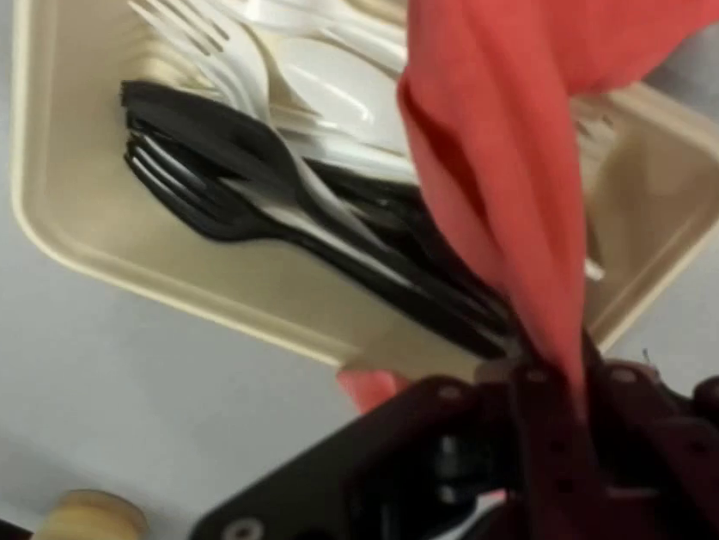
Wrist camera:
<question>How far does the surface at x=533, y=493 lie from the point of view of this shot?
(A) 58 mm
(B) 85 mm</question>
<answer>B</answer>
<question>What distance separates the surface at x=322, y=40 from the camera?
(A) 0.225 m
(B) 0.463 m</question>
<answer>A</answer>
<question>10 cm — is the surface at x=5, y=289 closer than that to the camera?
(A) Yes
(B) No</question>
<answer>B</answer>
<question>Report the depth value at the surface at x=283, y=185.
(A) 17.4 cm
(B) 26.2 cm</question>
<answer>B</answer>
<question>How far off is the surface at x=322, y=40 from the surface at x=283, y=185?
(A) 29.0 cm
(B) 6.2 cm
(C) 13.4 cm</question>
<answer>B</answer>
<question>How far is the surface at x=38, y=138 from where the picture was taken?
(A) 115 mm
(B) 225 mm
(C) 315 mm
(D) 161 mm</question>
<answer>B</answer>
